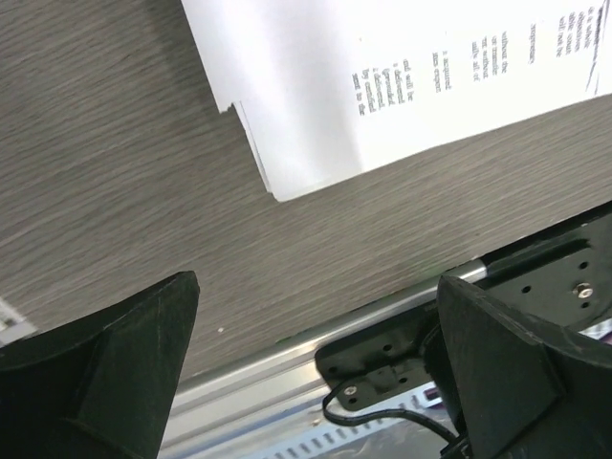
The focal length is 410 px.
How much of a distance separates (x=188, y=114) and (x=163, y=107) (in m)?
0.011

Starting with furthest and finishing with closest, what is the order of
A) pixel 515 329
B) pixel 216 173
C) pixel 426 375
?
pixel 426 375
pixel 216 173
pixel 515 329

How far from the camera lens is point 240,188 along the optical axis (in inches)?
8.45

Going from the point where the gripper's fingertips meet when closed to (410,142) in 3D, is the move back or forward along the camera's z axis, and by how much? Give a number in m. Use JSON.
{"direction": "forward", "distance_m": 0.033}

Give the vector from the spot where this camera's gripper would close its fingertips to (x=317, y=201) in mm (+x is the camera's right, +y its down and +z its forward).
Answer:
(4, -34, 75)

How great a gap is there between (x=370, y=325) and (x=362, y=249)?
0.064m

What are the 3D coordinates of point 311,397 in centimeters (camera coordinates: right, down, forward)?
(0.4, 12.5, 30.8)

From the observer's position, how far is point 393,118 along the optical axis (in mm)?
176

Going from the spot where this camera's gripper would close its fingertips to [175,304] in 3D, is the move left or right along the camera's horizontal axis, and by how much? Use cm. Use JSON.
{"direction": "left", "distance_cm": 4.3}

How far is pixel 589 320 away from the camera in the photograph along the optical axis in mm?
295

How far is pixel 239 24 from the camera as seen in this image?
0.485 ft

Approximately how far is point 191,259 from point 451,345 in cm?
15.3

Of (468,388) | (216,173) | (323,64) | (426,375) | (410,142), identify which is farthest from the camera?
(426,375)

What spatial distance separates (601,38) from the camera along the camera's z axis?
0.560 feet

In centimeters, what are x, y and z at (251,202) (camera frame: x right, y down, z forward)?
(-2.8, -1.4, 21.9)

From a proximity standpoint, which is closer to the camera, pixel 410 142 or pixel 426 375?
pixel 410 142

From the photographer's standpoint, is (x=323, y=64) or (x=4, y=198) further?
(x=4, y=198)

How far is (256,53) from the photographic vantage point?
0.153 metres

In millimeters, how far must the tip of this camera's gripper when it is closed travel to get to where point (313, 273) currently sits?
101

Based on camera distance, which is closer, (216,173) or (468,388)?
(468,388)

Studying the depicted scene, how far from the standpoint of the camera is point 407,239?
0.246m

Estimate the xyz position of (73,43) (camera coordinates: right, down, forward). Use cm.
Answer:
(-9.5, -7.6, 17.1)

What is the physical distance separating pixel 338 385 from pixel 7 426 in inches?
10.16

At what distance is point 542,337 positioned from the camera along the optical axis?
0.084 meters

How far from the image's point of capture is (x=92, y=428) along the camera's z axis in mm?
84

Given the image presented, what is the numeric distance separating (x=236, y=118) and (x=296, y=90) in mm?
44

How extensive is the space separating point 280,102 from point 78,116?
94 mm
